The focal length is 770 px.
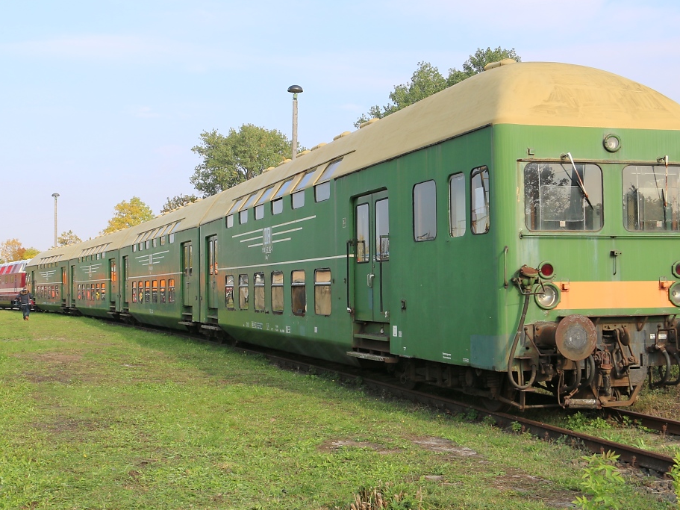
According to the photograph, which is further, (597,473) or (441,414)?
(441,414)

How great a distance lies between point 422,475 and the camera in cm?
668

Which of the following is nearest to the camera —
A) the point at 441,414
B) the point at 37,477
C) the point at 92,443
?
the point at 37,477

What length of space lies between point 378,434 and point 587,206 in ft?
11.5

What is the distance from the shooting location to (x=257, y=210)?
55.8 feet

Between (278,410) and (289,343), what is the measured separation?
16.4 ft

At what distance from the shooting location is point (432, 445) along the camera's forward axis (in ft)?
26.3

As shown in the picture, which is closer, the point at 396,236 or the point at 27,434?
the point at 27,434

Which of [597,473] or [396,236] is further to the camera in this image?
[396,236]

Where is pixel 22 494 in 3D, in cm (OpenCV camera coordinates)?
(-261, 197, 623)

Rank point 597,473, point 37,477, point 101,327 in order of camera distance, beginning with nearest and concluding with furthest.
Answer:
point 597,473 → point 37,477 → point 101,327

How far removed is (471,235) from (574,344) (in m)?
1.73

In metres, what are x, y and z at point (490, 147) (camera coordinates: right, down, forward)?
(1.67, -1.19, 8.61)

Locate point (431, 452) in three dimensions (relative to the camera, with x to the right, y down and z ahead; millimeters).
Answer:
(907, 1947, 7598)

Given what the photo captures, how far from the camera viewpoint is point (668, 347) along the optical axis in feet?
28.9

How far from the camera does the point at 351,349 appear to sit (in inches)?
489

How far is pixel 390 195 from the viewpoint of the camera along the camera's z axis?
11.0 m

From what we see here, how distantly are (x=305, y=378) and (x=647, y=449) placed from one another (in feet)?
23.8

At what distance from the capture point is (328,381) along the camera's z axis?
13.5 metres

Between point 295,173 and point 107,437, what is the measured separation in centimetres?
816

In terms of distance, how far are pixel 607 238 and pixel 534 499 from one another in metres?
3.90

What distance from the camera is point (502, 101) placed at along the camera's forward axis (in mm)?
8718

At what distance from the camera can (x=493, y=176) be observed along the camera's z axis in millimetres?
8567
